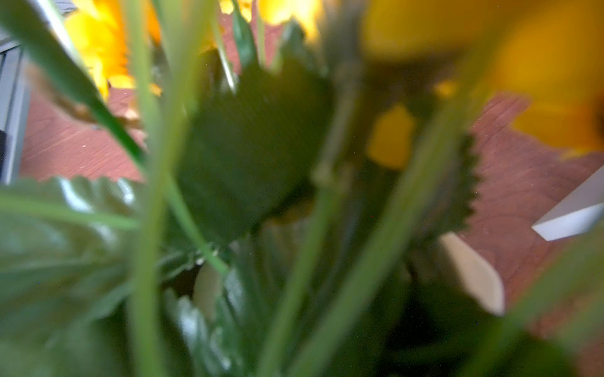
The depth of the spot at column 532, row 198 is 15.0 centimeters.
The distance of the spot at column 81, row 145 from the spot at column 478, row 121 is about 38.6 centimeters.
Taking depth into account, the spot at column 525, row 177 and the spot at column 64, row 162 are 41.3 centimeters apart.
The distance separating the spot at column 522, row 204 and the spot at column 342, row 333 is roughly 17.3 centimeters.
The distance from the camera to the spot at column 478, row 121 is 18.0 centimeters.
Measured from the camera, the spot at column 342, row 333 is 6.5 centimeters away.
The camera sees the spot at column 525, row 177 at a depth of 15.6 centimeters.
